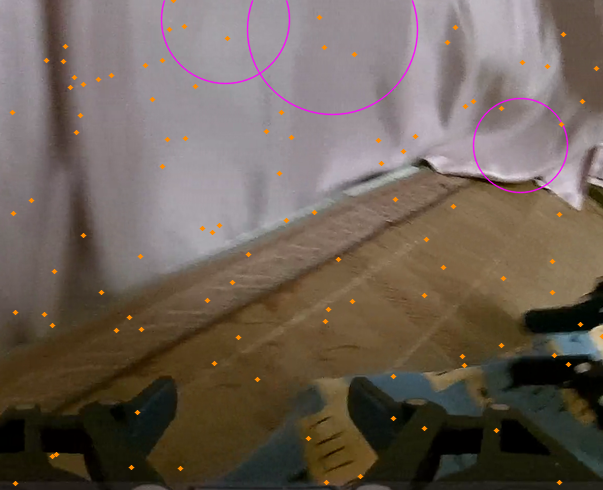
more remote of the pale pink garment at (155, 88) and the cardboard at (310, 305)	the cardboard
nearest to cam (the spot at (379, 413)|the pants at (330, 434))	the spot at (379, 413)
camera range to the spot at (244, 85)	23 centimeters
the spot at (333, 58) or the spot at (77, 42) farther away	the spot at (333, 58)
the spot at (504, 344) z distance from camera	27 centimeters
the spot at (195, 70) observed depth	20 centimeters
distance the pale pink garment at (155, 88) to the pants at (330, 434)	20 centimeters
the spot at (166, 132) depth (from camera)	21 centimeters
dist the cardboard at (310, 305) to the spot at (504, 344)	16 centimeters
